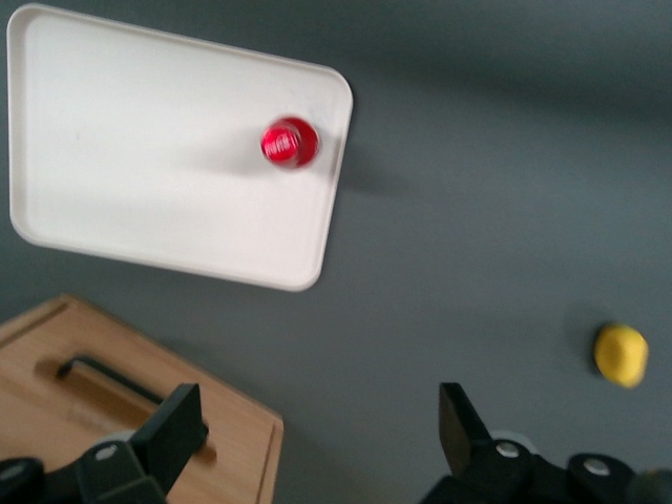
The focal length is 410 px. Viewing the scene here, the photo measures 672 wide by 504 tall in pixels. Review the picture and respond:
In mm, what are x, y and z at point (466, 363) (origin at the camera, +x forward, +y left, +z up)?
(566, -176, -157)

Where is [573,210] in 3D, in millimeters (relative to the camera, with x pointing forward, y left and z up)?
(513, -297, 54)

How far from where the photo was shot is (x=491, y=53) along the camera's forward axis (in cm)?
46.2

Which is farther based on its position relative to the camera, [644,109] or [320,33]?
[644,109]

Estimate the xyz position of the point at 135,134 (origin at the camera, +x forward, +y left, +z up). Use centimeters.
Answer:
(47.3, 24.1, 13.8)

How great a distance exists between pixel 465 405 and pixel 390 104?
0.417 metres

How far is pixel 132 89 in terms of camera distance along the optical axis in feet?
1.509

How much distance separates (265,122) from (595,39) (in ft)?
1.293

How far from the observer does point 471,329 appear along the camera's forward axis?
552 mm

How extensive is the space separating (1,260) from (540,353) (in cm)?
72.5

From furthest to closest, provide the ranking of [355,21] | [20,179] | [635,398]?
[635,398]
[20,179]
[355,21]

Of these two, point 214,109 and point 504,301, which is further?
point 504,301

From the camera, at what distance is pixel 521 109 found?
479 mm

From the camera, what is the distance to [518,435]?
1.971ft

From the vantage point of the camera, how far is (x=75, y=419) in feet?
1.230

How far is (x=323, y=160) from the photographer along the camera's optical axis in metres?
0.486

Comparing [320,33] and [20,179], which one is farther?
[20,179]

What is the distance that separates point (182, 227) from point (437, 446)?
480 mm

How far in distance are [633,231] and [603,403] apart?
26.0 centimetres

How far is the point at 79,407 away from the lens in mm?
387

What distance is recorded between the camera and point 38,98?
1.506 ft

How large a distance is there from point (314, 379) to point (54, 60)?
49.9 centimetres

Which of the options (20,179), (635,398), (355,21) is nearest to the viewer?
(355,21)
